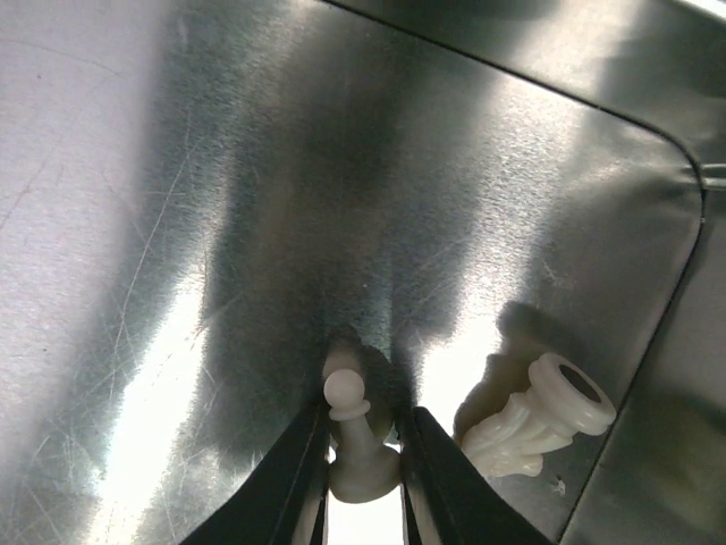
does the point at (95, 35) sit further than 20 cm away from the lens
nope

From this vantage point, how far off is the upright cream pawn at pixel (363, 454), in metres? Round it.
0.09

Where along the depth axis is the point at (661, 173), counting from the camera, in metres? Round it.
0.09

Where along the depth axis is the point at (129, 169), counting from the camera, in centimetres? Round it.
8

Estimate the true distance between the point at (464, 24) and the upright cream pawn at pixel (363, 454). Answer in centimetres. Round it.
8

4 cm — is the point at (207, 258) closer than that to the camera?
nope

